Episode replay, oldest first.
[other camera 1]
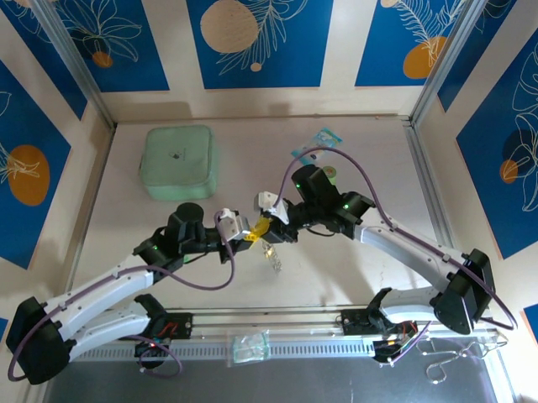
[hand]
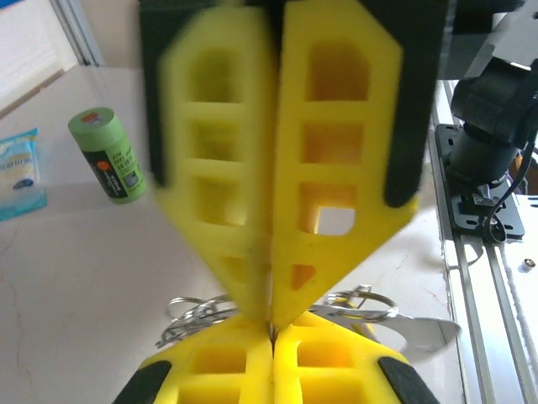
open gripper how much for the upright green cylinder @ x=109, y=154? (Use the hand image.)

roughly 0.049 m

